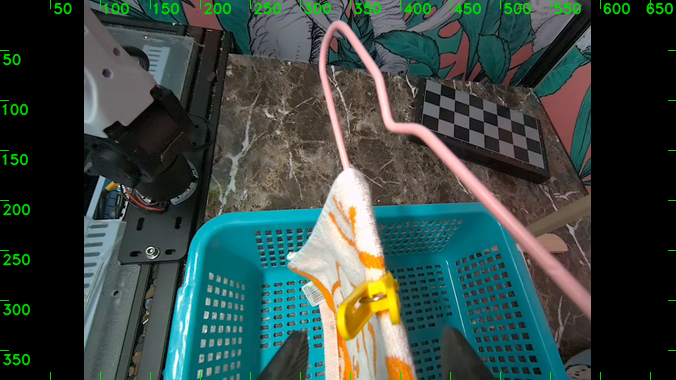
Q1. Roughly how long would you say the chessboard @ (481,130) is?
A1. 10.8 inches

